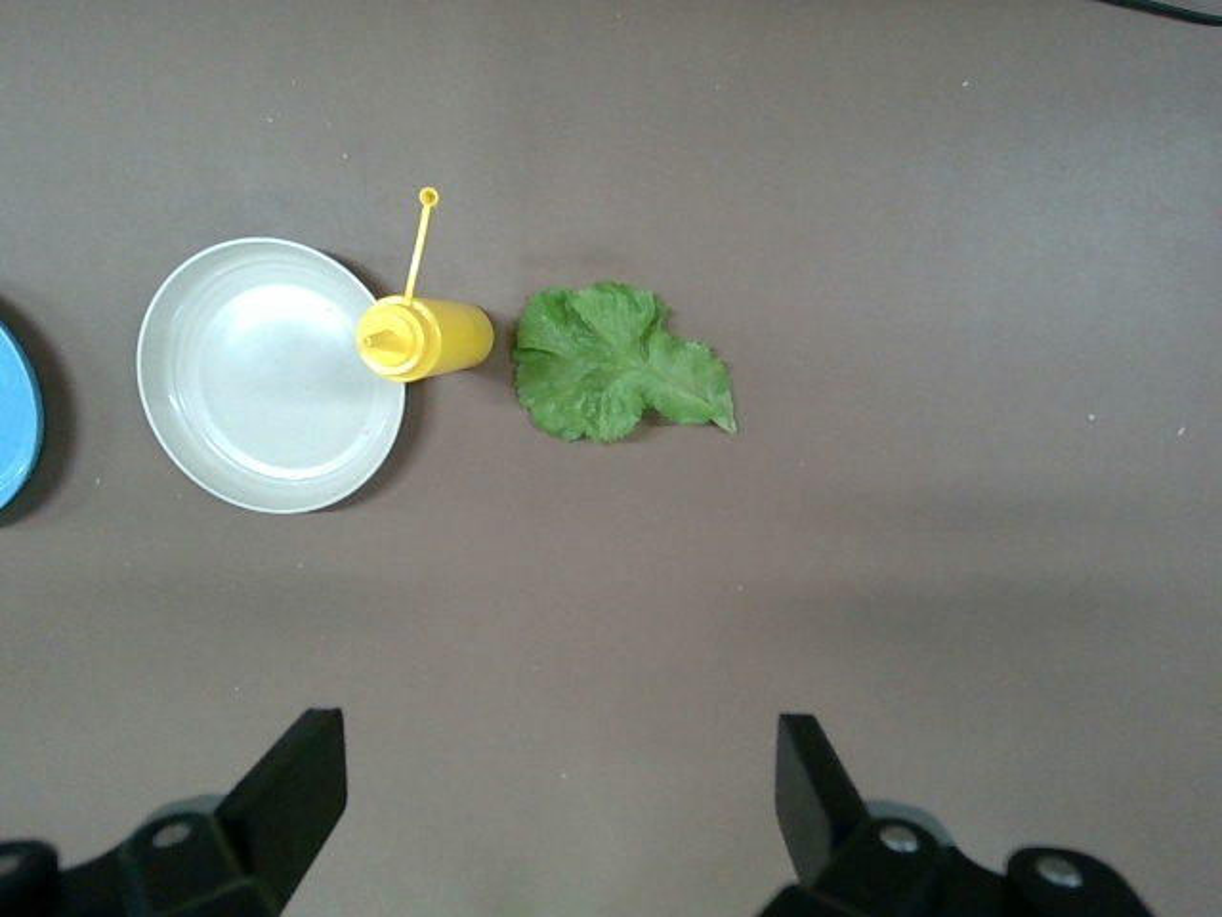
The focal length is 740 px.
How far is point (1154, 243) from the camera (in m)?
0.499
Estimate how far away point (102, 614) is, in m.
0.596
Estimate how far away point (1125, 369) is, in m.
0.514
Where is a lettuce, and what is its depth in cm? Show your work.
Position in the image: (596, 354)
Endpoints: (515, 368), (711, 352)
Size in pixels = sqrt((711 - 515)**2 + (368 - 352)**2) = 197 px
True size ~ 14.0 cm
Distance from the camera = focal length * true size / size in pixels = 740 * 14.0 / 197 = 52.6 cm
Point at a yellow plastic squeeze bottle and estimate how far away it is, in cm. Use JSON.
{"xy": [413, 339], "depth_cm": 38.9}
